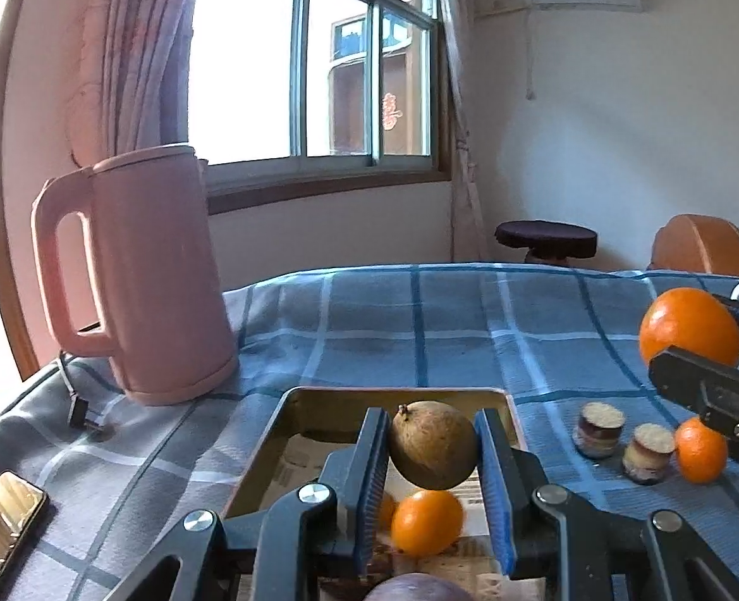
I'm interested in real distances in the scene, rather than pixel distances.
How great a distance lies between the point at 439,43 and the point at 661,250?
1.819 metres

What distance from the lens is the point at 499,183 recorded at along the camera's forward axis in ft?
8.344

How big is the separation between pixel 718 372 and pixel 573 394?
238mm

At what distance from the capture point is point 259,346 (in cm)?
41.6

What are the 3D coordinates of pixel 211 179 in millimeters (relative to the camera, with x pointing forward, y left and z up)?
(1153, 523, 389)

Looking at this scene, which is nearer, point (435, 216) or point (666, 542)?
point (666, 542)

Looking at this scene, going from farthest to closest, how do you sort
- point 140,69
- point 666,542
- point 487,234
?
point 487,234, point 140,69, point 666,542

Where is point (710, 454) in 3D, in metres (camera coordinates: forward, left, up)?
(0.156, -0.207, -0.095)

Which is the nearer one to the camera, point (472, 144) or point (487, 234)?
point (472, 144)

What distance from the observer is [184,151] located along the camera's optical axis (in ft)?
1.000

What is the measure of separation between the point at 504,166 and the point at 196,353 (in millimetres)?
2594

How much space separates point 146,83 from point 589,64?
8.107 feet

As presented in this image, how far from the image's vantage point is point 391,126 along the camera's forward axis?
2054 mm

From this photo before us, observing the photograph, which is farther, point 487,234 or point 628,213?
point 487,234

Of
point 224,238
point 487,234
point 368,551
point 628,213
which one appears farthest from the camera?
point 487,234

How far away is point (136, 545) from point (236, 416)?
14.8 centimetres

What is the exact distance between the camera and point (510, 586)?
145mm

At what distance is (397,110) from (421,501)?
2.245 metres

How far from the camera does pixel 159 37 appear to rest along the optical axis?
2.327ft

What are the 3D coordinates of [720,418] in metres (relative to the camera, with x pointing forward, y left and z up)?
(0.067, -0.091, -0.031)

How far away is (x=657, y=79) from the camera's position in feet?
5.399

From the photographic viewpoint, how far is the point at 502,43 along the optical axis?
7.104 ft

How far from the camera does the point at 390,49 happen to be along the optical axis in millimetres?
1871
